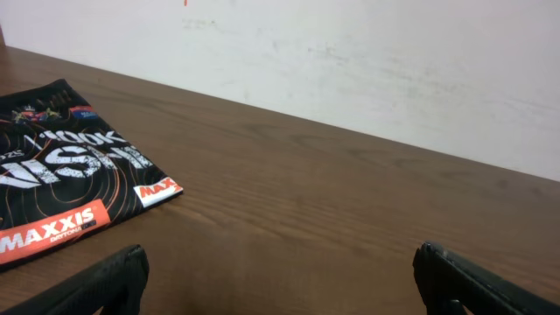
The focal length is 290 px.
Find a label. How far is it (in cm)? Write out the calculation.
Location: (26, 240)
Endpoints: (47, 218), (56, 244)
Size in the image = sqrt((56 - 47)**2 + (244 - 218)**2) = 28 px
Real size ~ 2.4 cm
Depth = focal length * real size / size in the image = 290 * 2.4 / 28 = 24.9 cm
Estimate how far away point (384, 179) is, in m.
0.490
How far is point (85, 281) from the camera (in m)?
0.068
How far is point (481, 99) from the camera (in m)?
0.580
